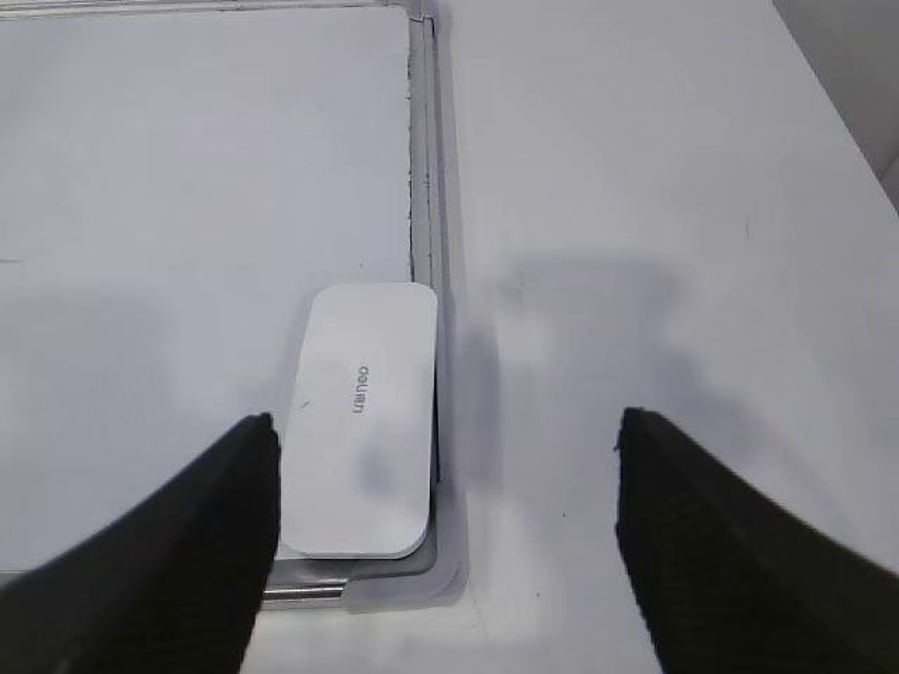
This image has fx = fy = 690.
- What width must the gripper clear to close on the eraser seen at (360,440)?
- About 6.0 centimetres.
